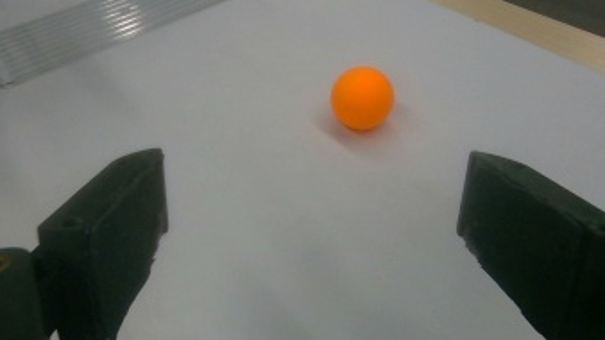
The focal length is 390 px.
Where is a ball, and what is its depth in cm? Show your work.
Position in the image: (362, 97)
Endpoints: (347, 127), (377, 68)
Span in pixels = √((377 - 347)² + (127 - 68)²) = 66 px
Real span ≈ 4.1 cm
Depth = focal length · real span / span in pixels = 390 · 4.1 / 66 = 24.2 cm
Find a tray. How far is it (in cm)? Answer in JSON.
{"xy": [86, 9], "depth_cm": 34.5}
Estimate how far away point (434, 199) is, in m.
0.23
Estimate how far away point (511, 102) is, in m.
0.28
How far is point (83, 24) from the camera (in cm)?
35.1
